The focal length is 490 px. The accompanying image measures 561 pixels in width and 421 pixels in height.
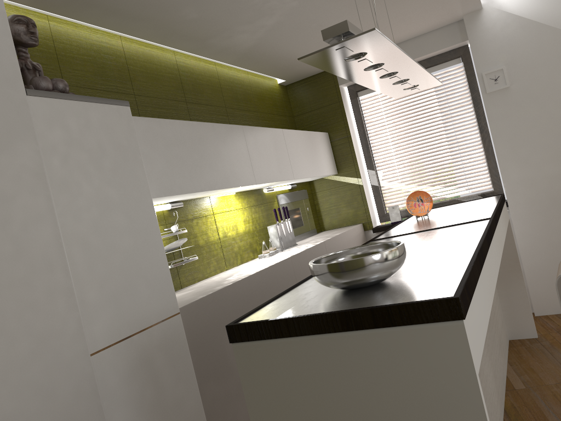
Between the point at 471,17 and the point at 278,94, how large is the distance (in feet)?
6.15

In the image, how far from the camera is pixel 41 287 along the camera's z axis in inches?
66.6

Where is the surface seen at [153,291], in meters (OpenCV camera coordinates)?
(-0.57, 0.36, 2.16)

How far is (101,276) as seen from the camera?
6.32 feet

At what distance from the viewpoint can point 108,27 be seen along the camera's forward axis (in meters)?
2.78

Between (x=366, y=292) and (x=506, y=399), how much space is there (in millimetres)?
2040

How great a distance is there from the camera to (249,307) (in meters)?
2.80

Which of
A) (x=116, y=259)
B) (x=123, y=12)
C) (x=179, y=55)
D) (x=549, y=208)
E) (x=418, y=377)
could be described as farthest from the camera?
(x=549, y=208)

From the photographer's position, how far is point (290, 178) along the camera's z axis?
3.95m

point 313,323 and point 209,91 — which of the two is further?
point 209,91

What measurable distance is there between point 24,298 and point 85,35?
1740 mm

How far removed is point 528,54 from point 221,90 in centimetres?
255

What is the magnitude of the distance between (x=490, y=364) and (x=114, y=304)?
2.05 m

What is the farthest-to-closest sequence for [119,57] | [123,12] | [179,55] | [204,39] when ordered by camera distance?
[179,55] > [204,39] > [119,57] > [123,12]

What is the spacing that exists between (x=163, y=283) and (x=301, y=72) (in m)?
3.12

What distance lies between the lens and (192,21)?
2968 mm

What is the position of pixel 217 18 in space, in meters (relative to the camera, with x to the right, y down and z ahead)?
(-0.39, -1.19, 3.02)

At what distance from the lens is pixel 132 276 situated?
2070 mm

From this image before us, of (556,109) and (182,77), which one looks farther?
(556,109)

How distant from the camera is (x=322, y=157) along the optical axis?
4682 millimetres

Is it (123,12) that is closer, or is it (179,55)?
(123,12)

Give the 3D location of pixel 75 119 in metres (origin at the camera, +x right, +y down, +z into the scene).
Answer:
(-0.83, -0.37, 1.98)

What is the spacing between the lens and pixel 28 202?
5.62 feet
